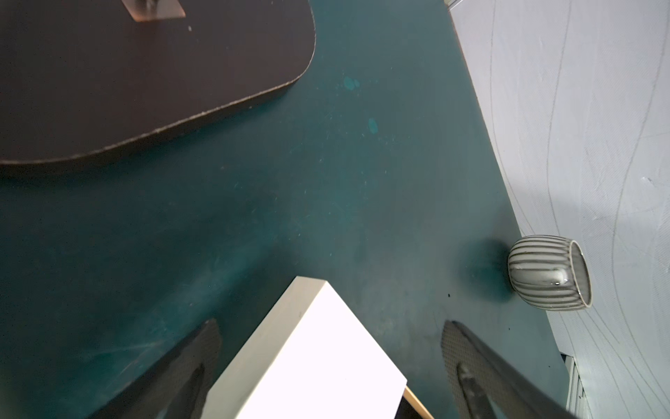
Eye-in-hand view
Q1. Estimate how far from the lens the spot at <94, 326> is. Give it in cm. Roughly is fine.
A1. 10 cm

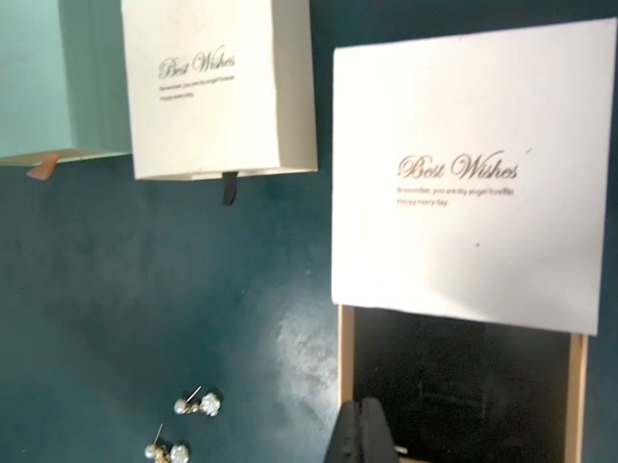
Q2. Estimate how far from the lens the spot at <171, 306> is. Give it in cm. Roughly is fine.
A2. 23 cm

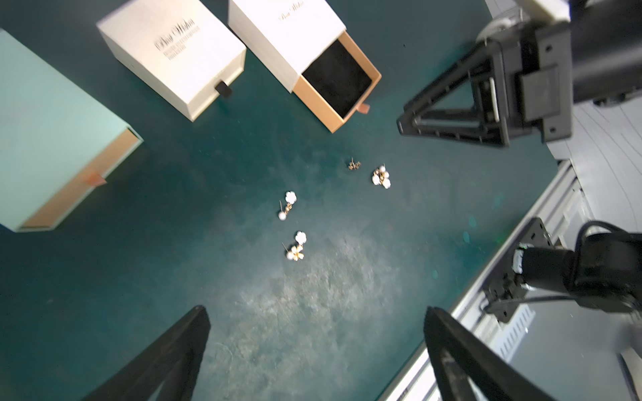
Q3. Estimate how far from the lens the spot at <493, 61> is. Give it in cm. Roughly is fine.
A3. 14 cm

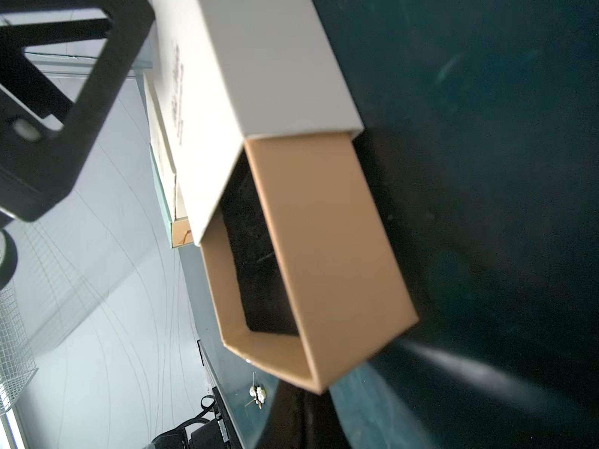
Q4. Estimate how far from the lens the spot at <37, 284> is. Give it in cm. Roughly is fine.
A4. 63 cm

